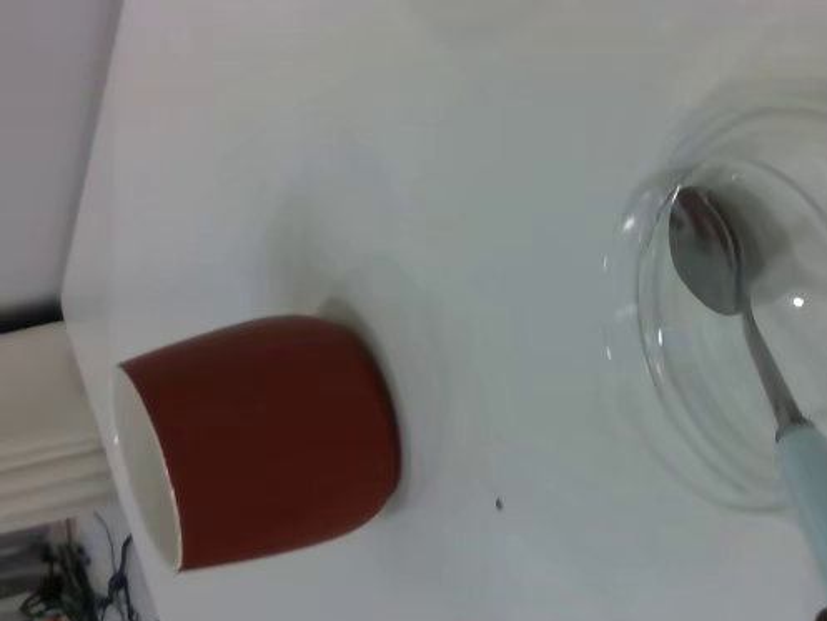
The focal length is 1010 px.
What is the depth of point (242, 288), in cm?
49.4
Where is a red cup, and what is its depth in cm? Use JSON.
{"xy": [268, 433], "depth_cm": 35.4}
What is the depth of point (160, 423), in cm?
34.1
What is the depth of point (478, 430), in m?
0.336
